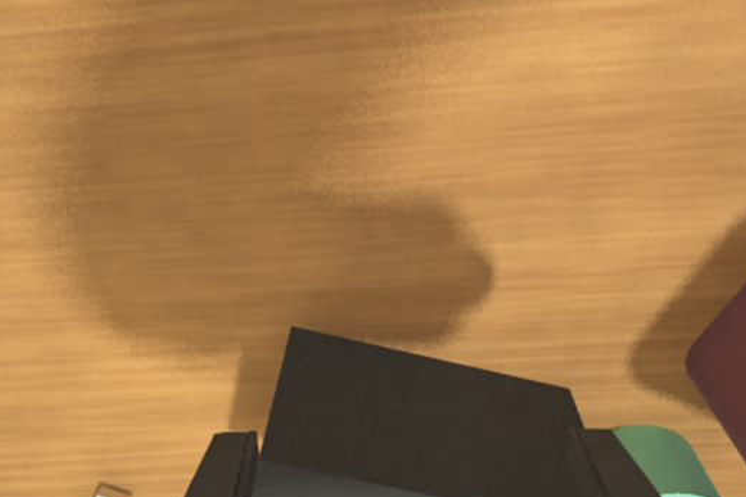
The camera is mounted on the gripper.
remaining stroke from fingertips to the block at pixel (418, 486):
0.012 metres
claw alignment to the block at pixel (418, 486):
Right 0.004 metres and down 0.027 metres
